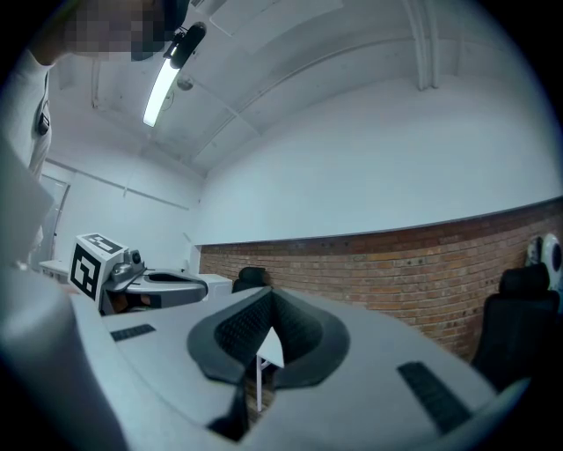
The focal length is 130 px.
What's the depth to pixel [164, 152]? Measure in mm. 1824 millimetres
What's the depth to pixel [284, 228]? Measure in mm. 1131 millimetres
What's the depth to pixel [308, 120]? Measure in mm. 1278 millimetres
What's the depth to pixel [248, 188]? Measure in mm. 1553 millimetres
What's the depth to pixel [352, 142]? Measure in mm. 941 millimetres
What's the depth to pixel [300, 195]? Measure in mm. 1115 millimetres
Report the depth value at pixel [328, 223]. Measure in mm. 924 millimetres
Please determine how far apart pixel [352, 142] and pixel [300, 195] are. Measure in mm. 651 millimetres
